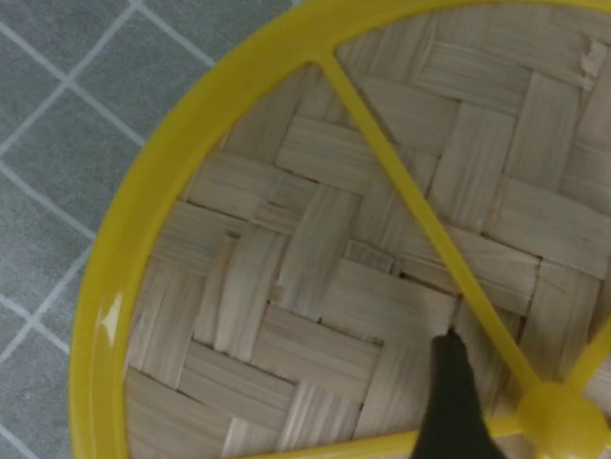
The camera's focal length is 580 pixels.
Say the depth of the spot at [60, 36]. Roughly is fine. approx. 23 centimetres
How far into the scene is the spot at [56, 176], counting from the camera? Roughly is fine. approx. 24 centimetres
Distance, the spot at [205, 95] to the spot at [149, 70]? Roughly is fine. approx. 8 centimetres
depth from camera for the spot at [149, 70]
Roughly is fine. approx. 23 centimetres
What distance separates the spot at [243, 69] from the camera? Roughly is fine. approx. 17 centimetres
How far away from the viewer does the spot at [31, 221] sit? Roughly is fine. approx. 24 centimetres
